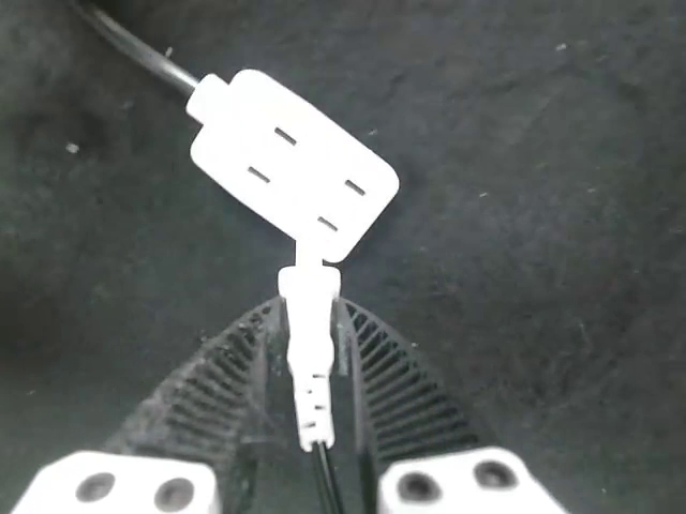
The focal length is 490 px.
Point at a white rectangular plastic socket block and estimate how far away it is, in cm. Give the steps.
Position in the image: (268, 147)
Edges: (194, 92), (371, 224)
Span in pixels = √((371 - 194)² + (224 - 92)²) = 221 px
Actual span ≈ 5.8 cm
Depth = focal length · actual span / span in pixels = 490 · 5.8 / 221 = 12.9 cm
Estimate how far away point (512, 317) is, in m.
0.150
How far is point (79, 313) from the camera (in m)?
0.157
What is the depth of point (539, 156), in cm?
13.6
